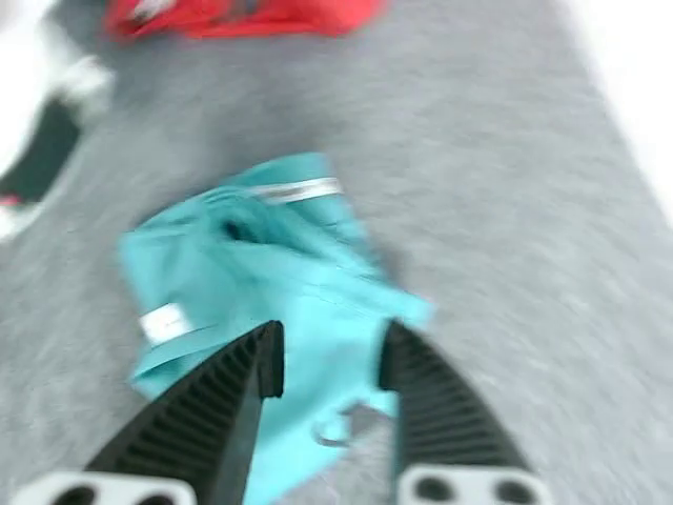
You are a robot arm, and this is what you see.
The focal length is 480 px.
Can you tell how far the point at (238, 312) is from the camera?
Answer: About 25.0 centimetres.
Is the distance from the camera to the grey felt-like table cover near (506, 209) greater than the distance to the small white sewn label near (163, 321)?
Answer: Yes.
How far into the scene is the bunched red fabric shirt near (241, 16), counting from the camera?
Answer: About 32.6 centimetres.
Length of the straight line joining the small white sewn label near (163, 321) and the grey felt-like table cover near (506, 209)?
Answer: About 25.3 centimetres.
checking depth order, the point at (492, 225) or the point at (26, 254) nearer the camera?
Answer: The point at (26, 254).
